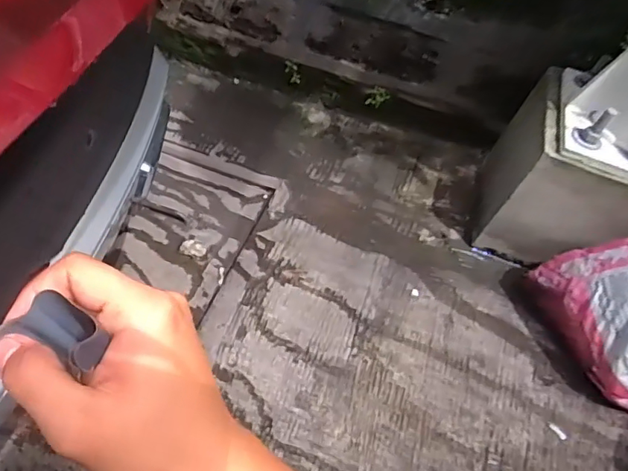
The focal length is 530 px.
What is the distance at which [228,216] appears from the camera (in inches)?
52.25

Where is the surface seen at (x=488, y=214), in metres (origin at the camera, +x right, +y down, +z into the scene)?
(0.390, -0.041, 1.323)

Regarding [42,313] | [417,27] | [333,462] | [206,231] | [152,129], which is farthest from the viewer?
[417,27]

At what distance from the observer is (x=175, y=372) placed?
0.725 ft

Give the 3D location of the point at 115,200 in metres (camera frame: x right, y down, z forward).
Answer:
(-0.244, -0.043, 0.619)

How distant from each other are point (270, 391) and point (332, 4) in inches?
38.32

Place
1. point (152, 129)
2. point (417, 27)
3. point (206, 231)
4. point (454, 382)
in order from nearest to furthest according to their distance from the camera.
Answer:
1. point (152, 129)
2. point (454, 382)
3. point (206, 231)
4. point (417, 27)

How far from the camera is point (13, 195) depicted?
416 mm

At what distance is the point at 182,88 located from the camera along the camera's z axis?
5.079 ft

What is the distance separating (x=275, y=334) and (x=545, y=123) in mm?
723

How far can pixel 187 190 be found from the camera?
1354 millimetres

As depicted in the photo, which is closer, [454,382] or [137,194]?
[137,194]

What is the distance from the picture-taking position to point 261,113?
1.588 meters

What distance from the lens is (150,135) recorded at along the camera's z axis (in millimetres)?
732

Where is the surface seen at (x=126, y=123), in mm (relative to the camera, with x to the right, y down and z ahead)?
(-240, -142, 657)

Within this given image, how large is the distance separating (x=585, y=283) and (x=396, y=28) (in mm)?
768

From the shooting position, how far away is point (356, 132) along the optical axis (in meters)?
1.600

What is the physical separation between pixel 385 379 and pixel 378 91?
33.50 inches

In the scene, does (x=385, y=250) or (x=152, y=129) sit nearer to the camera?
(x=152, y=129)

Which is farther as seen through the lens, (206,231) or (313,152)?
(313,152)

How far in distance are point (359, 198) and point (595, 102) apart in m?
0.513

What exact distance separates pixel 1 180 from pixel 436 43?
1256 mm

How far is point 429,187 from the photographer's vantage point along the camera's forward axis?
1.492 metres
